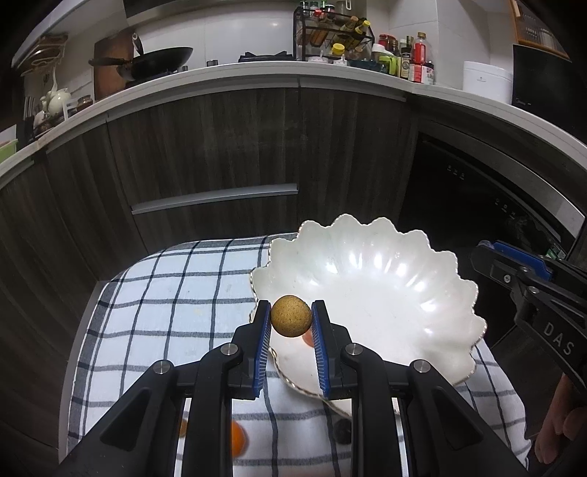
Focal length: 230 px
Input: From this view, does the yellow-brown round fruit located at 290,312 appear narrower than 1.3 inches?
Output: Yes
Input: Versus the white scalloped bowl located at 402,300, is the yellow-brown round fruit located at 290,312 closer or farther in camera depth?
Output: Closer
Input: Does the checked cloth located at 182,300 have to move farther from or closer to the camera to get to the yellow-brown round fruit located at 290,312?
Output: Closer
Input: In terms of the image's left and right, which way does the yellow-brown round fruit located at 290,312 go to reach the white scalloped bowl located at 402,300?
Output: Right
